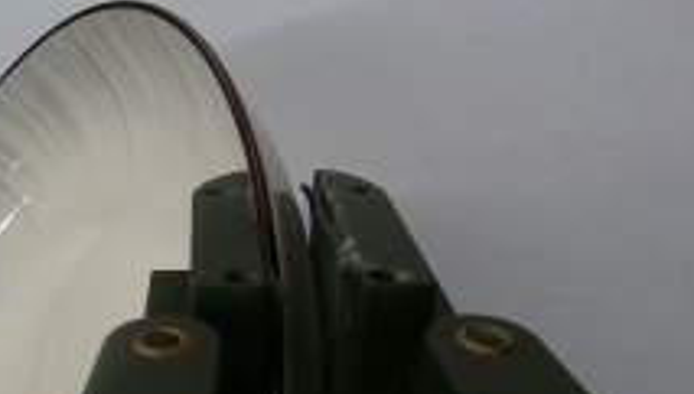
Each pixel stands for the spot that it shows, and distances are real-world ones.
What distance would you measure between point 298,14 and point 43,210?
0.10 meters

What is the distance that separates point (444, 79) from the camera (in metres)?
0.18

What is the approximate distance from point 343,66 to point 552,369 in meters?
0.14

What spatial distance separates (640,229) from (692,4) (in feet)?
0.16

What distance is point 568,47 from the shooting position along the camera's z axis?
16.7 cm

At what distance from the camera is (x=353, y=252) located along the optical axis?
88mm

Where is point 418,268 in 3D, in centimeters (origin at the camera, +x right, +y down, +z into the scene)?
(0.8, 0.9, 8.5)

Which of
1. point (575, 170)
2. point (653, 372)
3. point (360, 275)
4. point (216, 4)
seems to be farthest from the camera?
point (216, 4)

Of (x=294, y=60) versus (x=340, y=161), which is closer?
(x=340, y=161)

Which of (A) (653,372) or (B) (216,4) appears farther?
(B) (216,4)

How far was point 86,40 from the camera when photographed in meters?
0.17

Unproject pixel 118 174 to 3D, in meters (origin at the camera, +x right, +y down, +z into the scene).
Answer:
(-0.060, -0.006, 0.180)

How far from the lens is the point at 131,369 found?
66mm

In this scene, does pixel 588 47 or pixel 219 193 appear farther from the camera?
pixel 588 47

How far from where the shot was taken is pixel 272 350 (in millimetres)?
80

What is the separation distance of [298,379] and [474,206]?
0.283 ft

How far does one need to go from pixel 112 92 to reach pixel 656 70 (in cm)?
12.1

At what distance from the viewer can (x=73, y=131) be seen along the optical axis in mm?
183

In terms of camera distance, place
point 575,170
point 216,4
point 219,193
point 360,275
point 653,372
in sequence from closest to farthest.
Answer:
point 360,275
point 219,193
point 653,372
point 575,170
point 216,4

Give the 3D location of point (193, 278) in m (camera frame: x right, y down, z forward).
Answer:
(-0.018, 0.009, 0.079)

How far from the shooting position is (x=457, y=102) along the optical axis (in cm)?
17.6

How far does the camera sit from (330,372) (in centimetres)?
9.1
